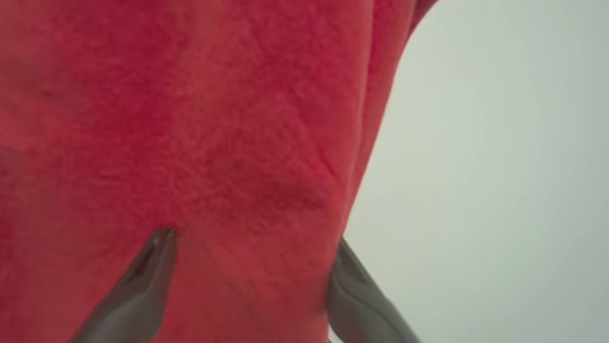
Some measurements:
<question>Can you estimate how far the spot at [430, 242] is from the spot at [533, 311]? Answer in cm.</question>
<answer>approximately 16.4 centimeters</answer>
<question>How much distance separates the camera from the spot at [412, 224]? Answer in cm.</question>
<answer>approximately 58.6 centimeters</answer>
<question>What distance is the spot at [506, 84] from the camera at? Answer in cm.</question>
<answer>approximately 51.6 centimeters</answer>
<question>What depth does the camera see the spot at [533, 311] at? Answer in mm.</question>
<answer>approximately 468 millimeters</answer>
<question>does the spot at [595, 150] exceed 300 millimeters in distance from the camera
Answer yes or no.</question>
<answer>yes</answer>
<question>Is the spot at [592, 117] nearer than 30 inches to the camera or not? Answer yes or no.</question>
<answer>yes</answer>
